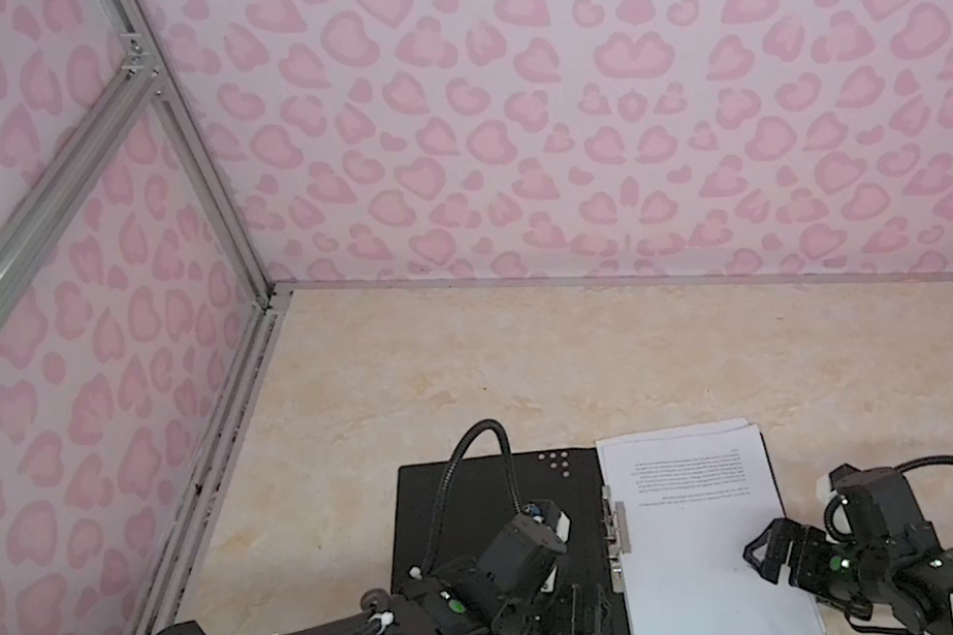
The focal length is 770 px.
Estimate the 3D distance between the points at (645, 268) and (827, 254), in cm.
29.1
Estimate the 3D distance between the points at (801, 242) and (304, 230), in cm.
77.5
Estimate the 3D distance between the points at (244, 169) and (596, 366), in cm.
57.8
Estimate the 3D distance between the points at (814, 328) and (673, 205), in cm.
28.7
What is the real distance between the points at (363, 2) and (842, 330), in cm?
81.0
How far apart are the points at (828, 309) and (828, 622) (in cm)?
50.3
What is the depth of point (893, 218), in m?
1.18
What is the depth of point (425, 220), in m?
1.17
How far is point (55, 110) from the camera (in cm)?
81.5
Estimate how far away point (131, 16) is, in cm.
90.0
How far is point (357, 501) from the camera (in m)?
1.00
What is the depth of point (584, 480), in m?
1.01
